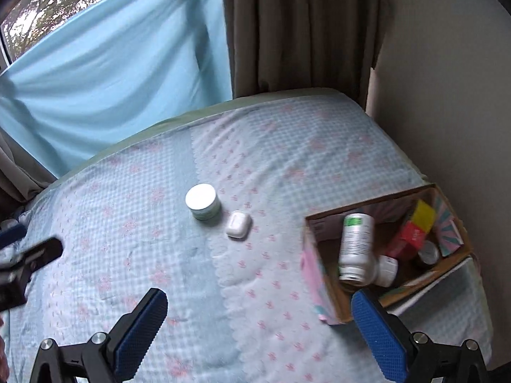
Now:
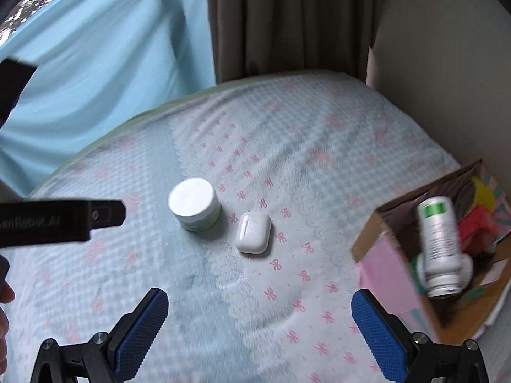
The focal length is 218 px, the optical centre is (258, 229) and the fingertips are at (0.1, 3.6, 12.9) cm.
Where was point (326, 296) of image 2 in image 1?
[277, 271]
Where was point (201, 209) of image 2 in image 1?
[205, 206]
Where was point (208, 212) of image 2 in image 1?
[210, 208]
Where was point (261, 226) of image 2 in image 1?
[243, 220]
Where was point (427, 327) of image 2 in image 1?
[327, 301]
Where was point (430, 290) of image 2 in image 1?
[340, 276]
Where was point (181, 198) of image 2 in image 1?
[193, 197]
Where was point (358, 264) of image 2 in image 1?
[302, 253]
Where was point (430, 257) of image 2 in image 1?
[342, 253]
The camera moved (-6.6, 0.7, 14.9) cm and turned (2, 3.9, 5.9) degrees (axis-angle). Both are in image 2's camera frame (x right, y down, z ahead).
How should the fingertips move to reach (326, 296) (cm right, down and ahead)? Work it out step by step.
In image 1: (277, 271)
Lens distortion: too large to triangulate
Estimated depth ≈ 25.1 cm
Right of the camera ≈ 8.3 cm
Down from the camera ≈ 8.3 cm
Offset = (right, down, depth) - fingertips = (8.3, 8.3, 25.1) - (0.1, 3.6, 12.9) = (8.2, 4.7, 12.2) cm
Would the fingertips close on that exact spot? no
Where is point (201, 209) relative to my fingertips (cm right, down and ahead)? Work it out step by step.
In image 1: (205, 206)
Lens distortion: small
Corrected for the turn = (205, 206) rotated by (-2, -3.9, -5.9) degrees = (187, 220)
Shift in x = 187 - 201 = -14 px
Pixels from centre = 187 - 258 = -71 px
Depth = (focal length * move right - pixels from centre * move ahead) / shift = (218 * (-6.6) - (-71) * 14.9) / (-14) = (-1438.8 - (-1057.9)) / (-14) = -380.9 / (-14) = 27.2 cm
Right of the camera ≈ -7.3 cm
Down from the camera ≈ -2.5 cm
Offset = (right, down, depth) - fingertips = (-7.3, -2.5, 27.2) - (0.1, 3.6, 12.9) = (-7.4, -6.1, 14.3) cm
Would the fingertips close on that exact spot? no
